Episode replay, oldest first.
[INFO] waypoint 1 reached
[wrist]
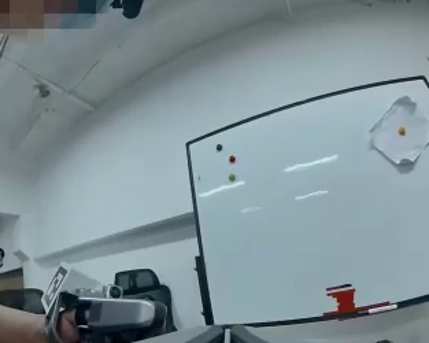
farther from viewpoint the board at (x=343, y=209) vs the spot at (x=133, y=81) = The spot at (x=133, y=81)
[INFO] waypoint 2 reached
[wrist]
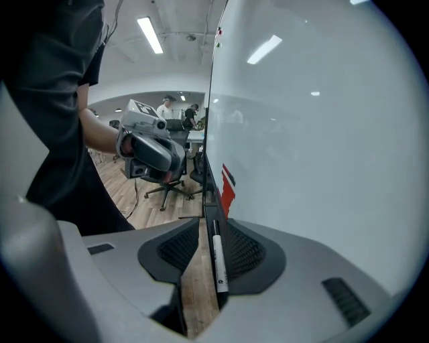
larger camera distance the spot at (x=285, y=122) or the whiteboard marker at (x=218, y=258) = The whiteboard marker at (x=218, y=258)
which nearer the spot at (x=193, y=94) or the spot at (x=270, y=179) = The spot at (x=270, y=179)
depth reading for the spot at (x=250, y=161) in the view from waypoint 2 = 13.9cm
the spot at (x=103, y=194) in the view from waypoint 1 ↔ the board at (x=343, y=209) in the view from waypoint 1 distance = 204.3cm
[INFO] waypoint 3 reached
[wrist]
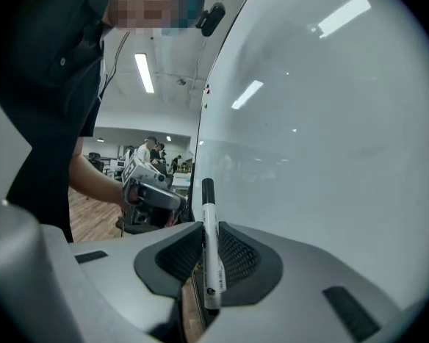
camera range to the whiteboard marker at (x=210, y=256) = 9.5cm
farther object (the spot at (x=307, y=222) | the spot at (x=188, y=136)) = The spot at (x=188, y=136)
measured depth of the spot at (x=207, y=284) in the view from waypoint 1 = 81.0cm
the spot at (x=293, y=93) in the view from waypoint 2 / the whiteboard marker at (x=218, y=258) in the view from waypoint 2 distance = 24.0cm
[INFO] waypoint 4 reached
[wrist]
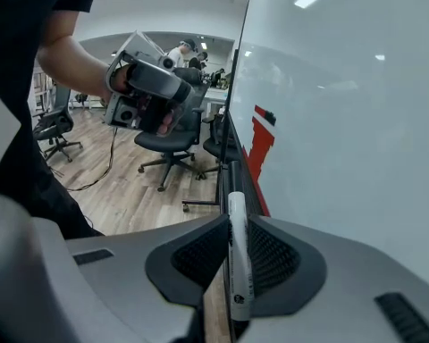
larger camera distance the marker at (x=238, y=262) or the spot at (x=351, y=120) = The marker at (x=238, y=262)
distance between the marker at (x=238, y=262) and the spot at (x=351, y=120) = 12.9cm
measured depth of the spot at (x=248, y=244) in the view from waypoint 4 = 10.5cm
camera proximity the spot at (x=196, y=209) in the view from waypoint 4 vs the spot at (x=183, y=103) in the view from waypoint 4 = The spot at (x=183, y=103) in the view from waypoint 4
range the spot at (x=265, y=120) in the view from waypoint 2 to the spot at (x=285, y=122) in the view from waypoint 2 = 3.3cm
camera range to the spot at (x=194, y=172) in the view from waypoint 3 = 76.3cm
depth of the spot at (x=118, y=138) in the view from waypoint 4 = 206.6cm
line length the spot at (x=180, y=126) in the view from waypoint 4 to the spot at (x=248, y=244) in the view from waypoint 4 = 150.3cm
